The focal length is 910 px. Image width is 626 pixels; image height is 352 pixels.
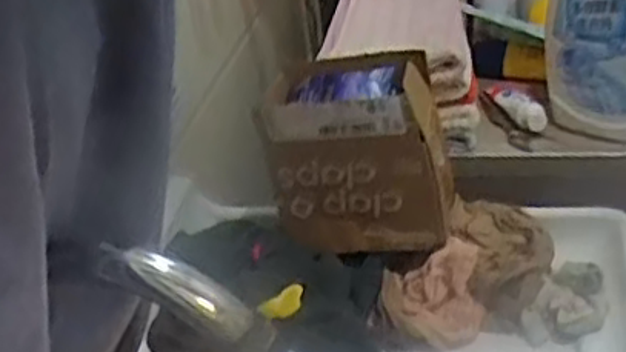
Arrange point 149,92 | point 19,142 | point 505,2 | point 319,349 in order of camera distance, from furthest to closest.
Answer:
1. point 505,2
2. point 319,349
3. point 149,92
4. point 19,142

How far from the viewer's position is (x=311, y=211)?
2.754ft

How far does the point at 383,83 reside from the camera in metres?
0.826

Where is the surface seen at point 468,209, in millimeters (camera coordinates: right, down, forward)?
(149, 33, 869)

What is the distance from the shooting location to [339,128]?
2.575ft

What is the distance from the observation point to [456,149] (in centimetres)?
99.3

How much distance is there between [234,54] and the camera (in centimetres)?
111.0

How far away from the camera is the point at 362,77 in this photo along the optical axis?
83.2 centimetres

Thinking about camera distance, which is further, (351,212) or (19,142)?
(351,212)

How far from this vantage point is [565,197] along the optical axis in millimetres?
981

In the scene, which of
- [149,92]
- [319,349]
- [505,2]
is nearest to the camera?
[149,92]

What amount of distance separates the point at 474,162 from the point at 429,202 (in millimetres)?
188

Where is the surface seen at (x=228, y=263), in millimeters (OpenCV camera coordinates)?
(-75, 78, 813)

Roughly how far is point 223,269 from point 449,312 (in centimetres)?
20.3

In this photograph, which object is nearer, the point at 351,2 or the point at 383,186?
the point at 383,186

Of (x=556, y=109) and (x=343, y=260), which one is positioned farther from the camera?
(x=556, y=109)

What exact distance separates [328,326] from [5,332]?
41.9cm

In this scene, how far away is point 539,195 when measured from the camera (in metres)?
0.985

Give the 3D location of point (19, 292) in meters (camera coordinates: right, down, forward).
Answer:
(-0.125, 0.050, 0.395)

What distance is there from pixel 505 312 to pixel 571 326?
0.058m

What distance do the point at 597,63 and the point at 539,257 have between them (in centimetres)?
26.6

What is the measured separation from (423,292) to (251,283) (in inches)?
6.07

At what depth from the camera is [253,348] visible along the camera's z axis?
43.7cm
